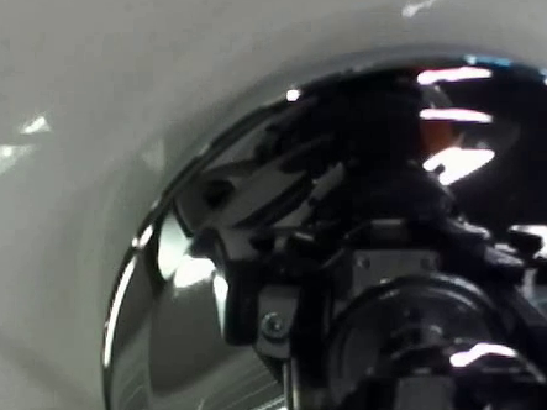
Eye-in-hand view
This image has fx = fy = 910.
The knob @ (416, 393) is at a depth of 14.9 cm.
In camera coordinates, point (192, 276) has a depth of 17.7 cm.
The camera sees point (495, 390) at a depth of 15.1 cm.
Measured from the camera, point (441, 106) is 17.0 cm away.
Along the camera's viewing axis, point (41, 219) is 19.5 cm out.
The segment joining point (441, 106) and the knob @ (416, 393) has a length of 5.4 cm.
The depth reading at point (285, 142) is 17.1 cm.
